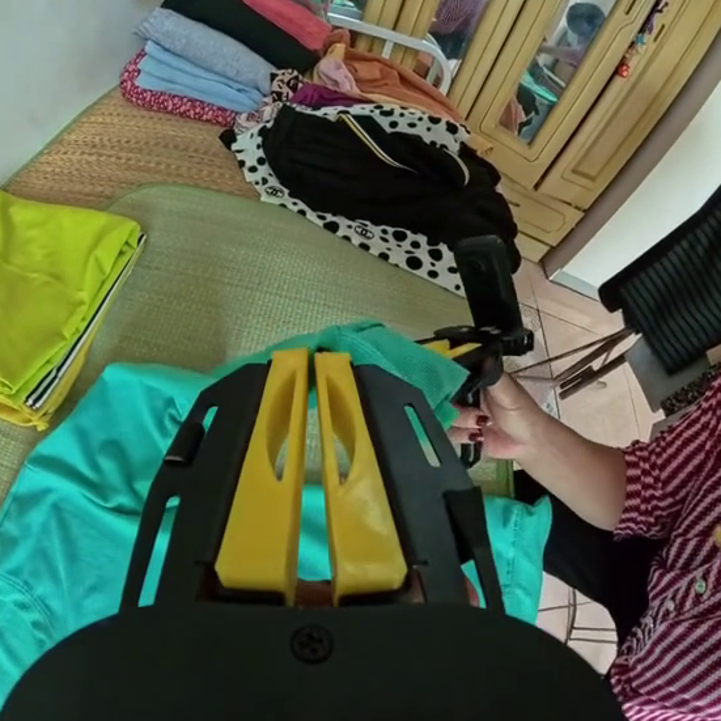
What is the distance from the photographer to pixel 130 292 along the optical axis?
42.3 cm

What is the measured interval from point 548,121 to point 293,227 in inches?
43.56

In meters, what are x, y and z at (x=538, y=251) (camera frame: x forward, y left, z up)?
(1.600, -0.845, 0.505)

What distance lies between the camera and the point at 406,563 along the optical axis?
6.5 centimetres

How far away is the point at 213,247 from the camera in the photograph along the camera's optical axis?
1.638 feet

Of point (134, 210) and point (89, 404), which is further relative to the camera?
point (134, 210)

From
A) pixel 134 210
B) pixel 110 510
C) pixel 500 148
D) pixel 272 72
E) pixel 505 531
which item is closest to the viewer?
pixel 110 510

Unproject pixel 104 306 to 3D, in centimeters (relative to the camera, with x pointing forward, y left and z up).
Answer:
(36.6, 30.1, 6.6)

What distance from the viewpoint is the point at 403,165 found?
1.963ft

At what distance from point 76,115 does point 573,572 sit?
49.89 inches

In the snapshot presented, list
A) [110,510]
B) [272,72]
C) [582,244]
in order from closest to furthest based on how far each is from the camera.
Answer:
[110,510] < [272,72] < [582,244]

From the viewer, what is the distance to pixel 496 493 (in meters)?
0.43

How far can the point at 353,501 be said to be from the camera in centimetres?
7.5

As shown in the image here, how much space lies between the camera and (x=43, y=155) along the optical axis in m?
0.49

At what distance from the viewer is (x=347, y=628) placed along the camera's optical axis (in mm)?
48

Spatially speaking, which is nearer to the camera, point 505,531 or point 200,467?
point 200,467

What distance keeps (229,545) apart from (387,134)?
0.69 metres

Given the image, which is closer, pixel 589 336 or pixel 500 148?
pixel 500 148

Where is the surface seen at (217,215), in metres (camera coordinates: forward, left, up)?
(0.533, 0.223, 0.234)

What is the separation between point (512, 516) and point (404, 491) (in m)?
0.40

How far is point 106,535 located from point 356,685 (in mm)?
369

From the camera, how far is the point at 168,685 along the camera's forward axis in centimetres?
3.6

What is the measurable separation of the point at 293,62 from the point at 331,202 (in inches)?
15.15
